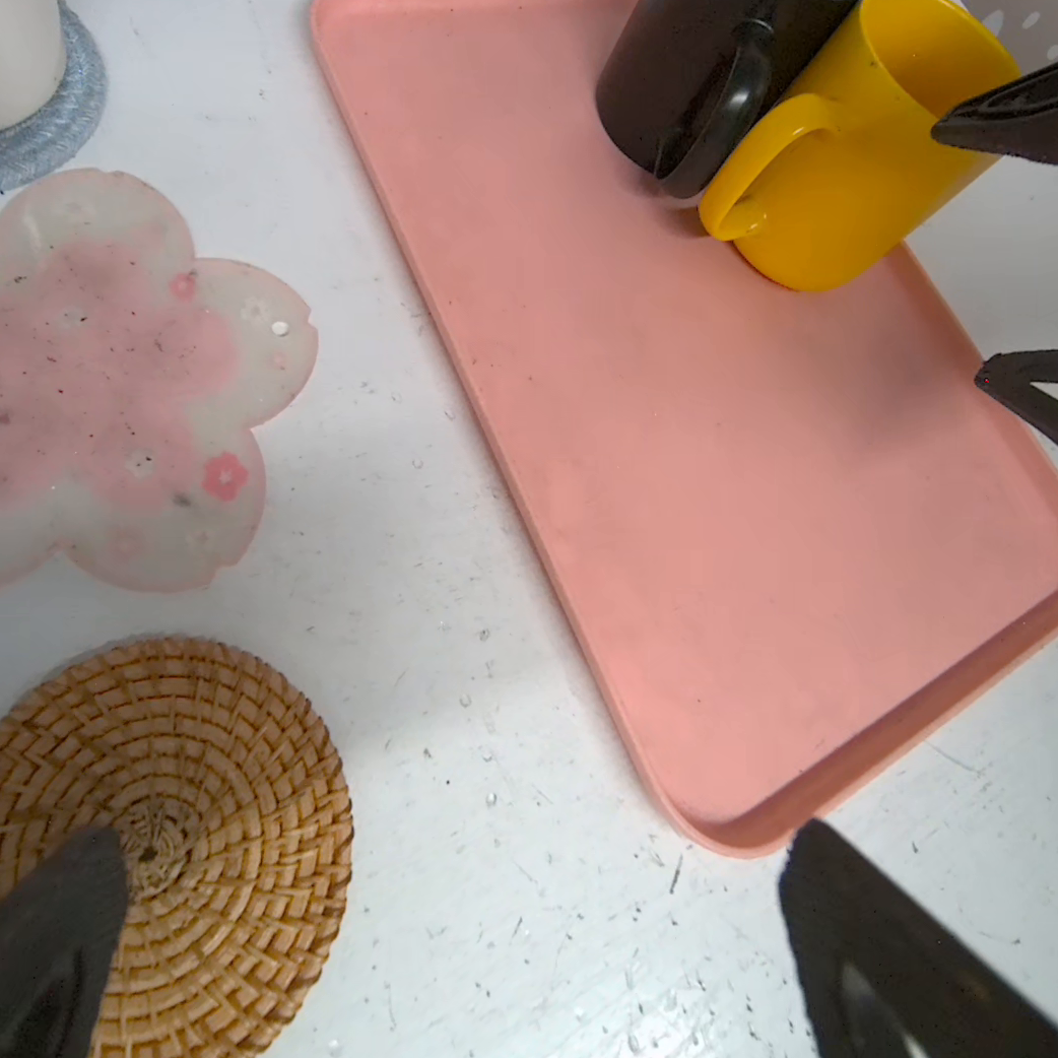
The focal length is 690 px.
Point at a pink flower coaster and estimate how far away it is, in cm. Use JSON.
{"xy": [58, 383], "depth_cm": 22.8}
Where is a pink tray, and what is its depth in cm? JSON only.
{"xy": [743, 500], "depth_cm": 28.6}
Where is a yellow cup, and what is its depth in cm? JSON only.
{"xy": [860, 142], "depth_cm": 26.7}
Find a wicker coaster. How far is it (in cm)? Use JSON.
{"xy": [154, 794], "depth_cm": 19.1}
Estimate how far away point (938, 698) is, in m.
0.271
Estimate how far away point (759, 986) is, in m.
0.220
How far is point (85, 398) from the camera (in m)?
0.228
